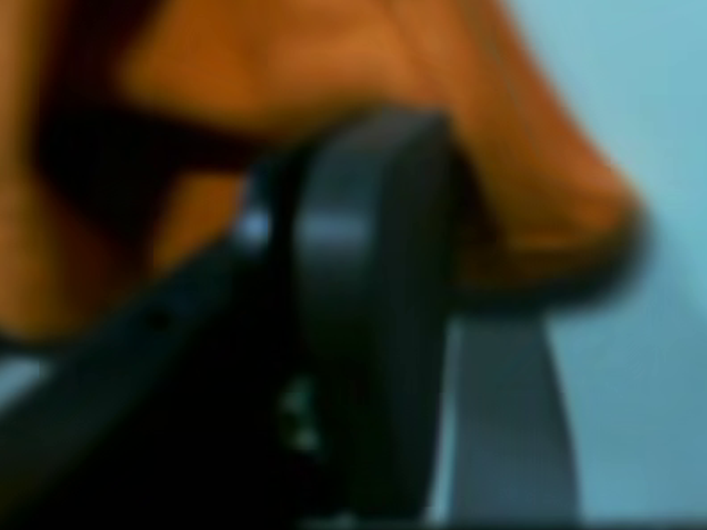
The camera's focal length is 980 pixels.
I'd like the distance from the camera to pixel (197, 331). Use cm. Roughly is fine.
Maybe 9 cm.
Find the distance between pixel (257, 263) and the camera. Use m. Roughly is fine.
It's about 0.09 m away.
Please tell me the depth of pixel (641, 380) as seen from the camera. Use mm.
Somewhere near 138 mm.
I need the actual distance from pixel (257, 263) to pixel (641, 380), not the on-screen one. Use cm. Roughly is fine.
It's about 7 cm.
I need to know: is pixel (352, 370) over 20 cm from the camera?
No.
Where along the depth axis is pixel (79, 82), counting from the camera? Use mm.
169 mm.
